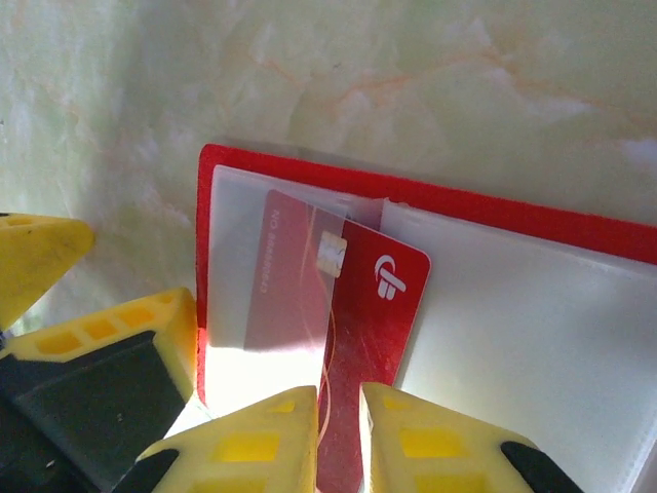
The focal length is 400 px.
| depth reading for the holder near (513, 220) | 3 inches. |
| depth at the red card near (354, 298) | 4 inches. |
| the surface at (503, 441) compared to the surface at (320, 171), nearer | The surface at (503, 441). |
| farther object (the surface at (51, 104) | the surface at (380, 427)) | The surface at (51, 104). |
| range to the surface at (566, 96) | 3 inches. |
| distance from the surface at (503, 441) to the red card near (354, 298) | 2 inches. |
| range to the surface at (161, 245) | 7 inches. |
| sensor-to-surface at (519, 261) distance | 3 inches. |
